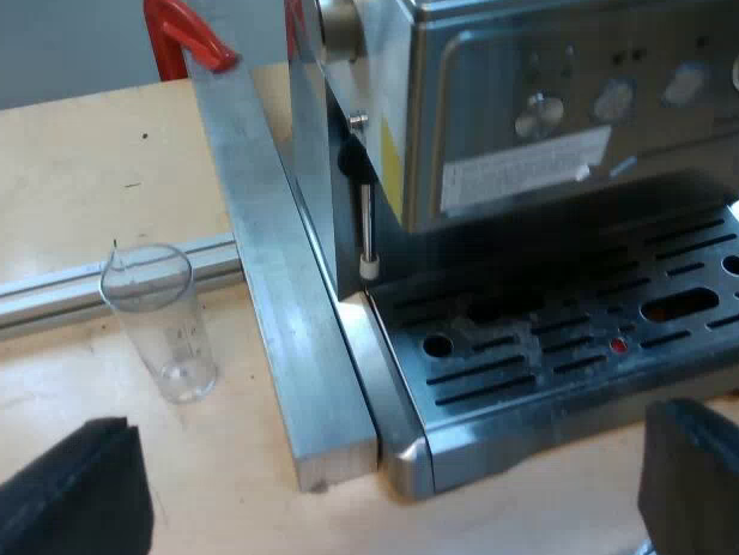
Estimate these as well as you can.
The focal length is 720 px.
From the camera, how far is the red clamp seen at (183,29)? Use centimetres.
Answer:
69.0 centimetres
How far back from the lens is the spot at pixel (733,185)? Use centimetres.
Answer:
54.1 centimetres
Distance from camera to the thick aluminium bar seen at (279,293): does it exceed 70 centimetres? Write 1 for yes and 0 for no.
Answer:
0
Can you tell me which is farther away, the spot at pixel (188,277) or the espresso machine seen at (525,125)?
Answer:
the spot at pixel (188,277)
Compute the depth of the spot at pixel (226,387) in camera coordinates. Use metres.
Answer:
0.513 metres
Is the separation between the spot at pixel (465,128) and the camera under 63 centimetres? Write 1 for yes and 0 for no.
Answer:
1
